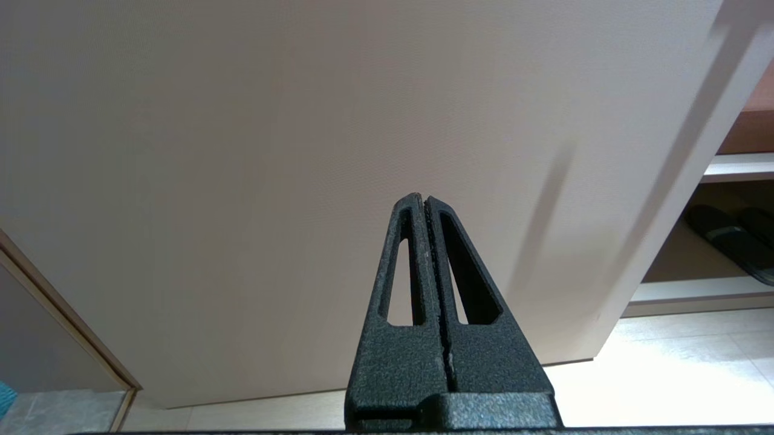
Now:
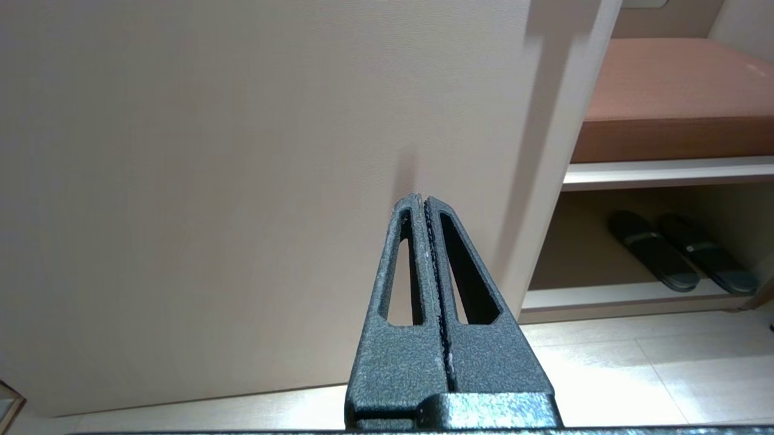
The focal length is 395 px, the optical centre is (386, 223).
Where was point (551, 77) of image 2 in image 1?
[724, 68]
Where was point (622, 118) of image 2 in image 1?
[745, 110]
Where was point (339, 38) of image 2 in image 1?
[535, 31]
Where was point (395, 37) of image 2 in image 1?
[587, 30]
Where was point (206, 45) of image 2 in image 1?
[409, 38]
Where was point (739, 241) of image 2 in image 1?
out of view
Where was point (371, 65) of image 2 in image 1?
[558, 58]
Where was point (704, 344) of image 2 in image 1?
out of view
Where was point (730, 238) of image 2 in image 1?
out of view
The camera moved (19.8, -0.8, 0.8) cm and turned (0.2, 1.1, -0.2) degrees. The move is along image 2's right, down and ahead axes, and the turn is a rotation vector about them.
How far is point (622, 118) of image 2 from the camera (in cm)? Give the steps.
In image 1: (745, 110)
Lens distortion: small
Without the rotation = (745, 110) rotated by (-0.2, -1.1, 0.2) degrees = (731, 115)
Disparity in x = 731 - 622 = 109 px
Pixels from centre = 731 - 386 = 345 px
Depth = (focal length × move right - pixels from centre × move ahead) / disparity = (395 × 19.8 - 345 × 0.8) / 109 = (7821 - 276) / 109 = 7545 / 109 = 69.2 cm
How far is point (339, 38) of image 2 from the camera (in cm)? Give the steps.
In image 1: (535, 31)
Lens distortion: small
Without the rotation = (535, 31) rotated by (-0.2, -1.1, 0.2) degrees = (527, 35)
Disparity in x = 527 - 339 = 188 px
Pixels from centre = 527 - 386 = 141 px
Depth = (focal length × move right - pixels from centre × move ahead) / disparity = (395 × 19.8 - 141 × 0.8) / 188 = (7821 - 112.8) / 188 = 7708.2 / 188 = 41.0 cm
